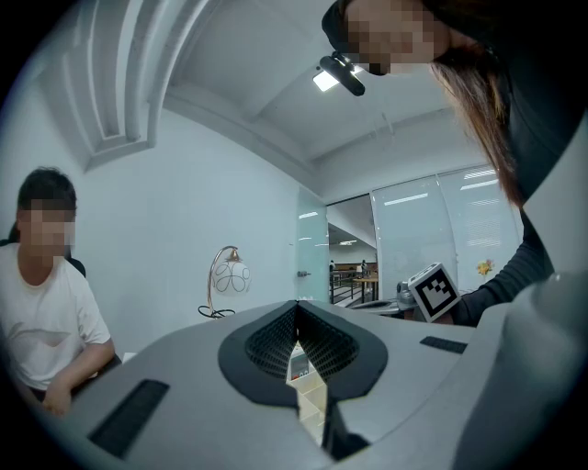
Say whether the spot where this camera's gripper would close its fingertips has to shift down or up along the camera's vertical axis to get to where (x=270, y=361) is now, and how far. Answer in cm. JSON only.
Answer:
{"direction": "down", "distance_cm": 2.4}

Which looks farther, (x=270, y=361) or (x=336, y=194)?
(x=336, y=194)

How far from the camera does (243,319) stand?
0.073 meters

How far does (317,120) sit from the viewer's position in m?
2.027

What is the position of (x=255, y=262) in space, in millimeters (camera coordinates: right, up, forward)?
(-425, -293, 1411)

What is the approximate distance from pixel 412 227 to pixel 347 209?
1385 millimetres

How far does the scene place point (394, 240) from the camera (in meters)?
1.815

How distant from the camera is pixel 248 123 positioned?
1.720m

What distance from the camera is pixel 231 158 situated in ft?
4.436

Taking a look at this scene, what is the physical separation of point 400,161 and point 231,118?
2696mm

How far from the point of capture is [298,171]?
252.0 centimetres

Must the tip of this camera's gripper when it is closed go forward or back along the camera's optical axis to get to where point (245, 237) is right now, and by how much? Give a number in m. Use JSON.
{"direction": "forward", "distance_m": 1.258}

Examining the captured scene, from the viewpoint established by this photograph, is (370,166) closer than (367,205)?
Yes

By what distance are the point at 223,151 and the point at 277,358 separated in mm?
1753

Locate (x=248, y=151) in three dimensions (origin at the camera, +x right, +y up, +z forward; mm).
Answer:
(-600, 1053, 1536)

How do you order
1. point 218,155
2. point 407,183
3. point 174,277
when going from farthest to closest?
point 407,183 → point 218,155 → point 174,277

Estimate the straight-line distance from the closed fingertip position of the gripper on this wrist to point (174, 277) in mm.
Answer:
1213

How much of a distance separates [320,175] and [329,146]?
0.683 metres

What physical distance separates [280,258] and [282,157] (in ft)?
5.710

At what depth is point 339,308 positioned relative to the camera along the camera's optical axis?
0.290ft

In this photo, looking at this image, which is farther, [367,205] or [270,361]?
[367,205]

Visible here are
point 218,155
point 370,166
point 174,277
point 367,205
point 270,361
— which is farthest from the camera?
point 367,205

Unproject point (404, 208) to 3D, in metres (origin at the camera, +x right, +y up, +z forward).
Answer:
(1.639, 0.388, 1.763)

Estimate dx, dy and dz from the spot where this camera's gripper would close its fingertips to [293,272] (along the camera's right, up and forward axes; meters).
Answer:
(-0.044, -0.451, 1.691)

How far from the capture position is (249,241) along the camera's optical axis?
4.570 ft

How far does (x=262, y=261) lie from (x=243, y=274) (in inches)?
42.69

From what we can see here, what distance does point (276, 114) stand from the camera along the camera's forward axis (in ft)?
6.104
